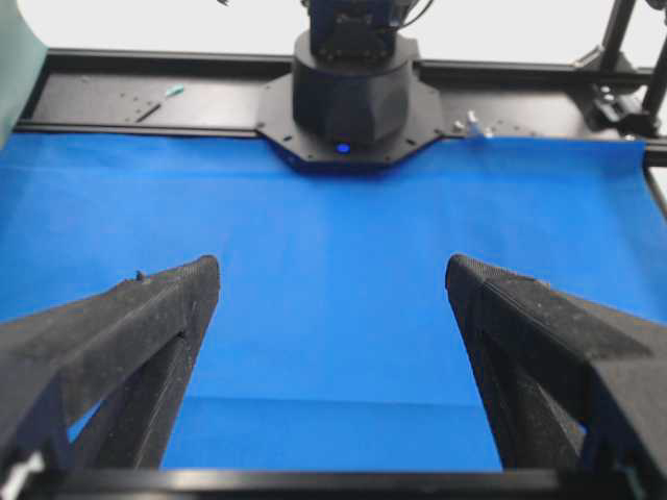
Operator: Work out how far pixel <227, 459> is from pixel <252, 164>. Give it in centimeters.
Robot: roughly 32.8 cm
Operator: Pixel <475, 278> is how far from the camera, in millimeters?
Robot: Close to 138 mm.
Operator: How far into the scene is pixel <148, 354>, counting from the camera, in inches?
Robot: Maybe 4.8 in.
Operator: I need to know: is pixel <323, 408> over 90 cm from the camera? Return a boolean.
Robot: false
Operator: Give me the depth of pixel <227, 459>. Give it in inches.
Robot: Pixel <227, 459> sits about 17.5 in away.
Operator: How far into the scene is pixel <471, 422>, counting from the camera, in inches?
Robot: 18.5 in from the camera.
